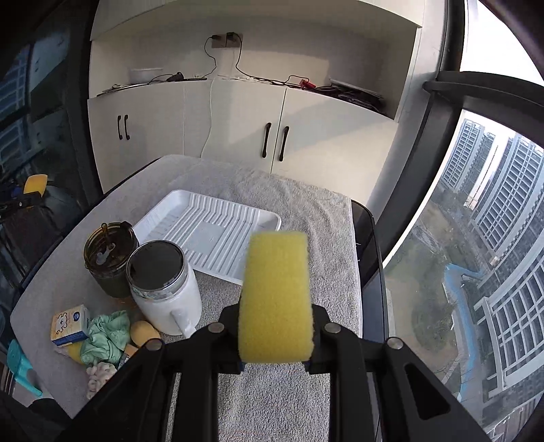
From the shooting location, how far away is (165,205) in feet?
1.45

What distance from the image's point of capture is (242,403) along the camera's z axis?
20.3cm

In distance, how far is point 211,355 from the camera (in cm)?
6.5

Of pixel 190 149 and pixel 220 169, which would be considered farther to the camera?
pixel 190 149

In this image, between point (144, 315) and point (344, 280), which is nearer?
point (144, 315)

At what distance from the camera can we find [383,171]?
2.089 feet

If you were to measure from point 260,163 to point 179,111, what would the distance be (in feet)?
1.31

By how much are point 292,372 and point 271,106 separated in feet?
2.32

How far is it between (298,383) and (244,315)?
24.5 cm

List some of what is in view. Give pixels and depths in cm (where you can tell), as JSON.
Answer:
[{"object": "small tissue pack", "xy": [68, 325]}, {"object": "cream knotted rope toy", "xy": [99, 374]}, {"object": "crumpled mint-green cloth", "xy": [105, 335]}, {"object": "bright yellow rectangular foam sponge", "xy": [275, 296], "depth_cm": 7.2}]

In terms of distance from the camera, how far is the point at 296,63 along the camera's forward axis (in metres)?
0.75

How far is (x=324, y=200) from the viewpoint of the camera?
1.940 ft

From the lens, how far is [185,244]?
0.39 metres

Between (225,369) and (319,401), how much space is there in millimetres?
245

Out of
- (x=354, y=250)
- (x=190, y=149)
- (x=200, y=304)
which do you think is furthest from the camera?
(x=190, y=149)

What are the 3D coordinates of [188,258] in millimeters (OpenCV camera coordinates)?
(-157, 42, 362)

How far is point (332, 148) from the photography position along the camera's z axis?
63.6 cm

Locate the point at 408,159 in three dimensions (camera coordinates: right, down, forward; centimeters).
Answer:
(44.2, -24.8, 54.2)
